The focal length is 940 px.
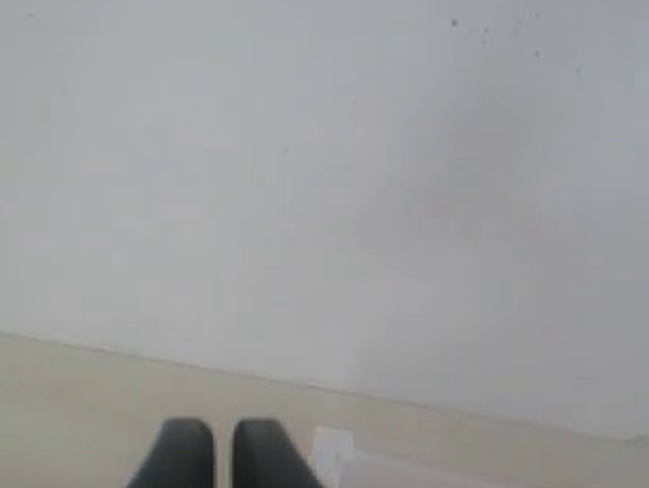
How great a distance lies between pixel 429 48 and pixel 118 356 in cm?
29.5

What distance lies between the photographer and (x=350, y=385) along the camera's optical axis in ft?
2.090

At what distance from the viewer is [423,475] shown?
0.509m

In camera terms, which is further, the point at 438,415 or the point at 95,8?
the point at 438,415

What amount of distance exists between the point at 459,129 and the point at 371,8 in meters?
0.088

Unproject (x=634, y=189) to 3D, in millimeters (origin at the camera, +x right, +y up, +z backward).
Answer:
(180, 32, -578)

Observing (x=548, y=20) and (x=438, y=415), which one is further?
(x=438, y=415)

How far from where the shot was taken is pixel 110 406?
58.5cm

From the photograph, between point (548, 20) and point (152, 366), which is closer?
point (548, 20)

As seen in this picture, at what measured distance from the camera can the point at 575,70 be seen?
55.3cm

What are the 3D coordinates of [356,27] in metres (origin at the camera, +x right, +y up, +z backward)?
(0.017, 0.123, -0.547)

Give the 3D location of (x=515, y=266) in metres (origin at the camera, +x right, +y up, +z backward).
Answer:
(0.117, -0.014, -0.598)

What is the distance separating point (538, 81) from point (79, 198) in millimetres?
285

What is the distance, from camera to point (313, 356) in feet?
2.056

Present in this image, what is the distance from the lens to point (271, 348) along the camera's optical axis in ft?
2.052

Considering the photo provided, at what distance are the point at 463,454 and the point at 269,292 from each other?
0.160m

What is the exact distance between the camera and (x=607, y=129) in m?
0.565

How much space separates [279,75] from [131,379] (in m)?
0.226

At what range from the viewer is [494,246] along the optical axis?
1.949 ft

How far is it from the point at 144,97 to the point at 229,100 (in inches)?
2.03

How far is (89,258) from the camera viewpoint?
0.606 m
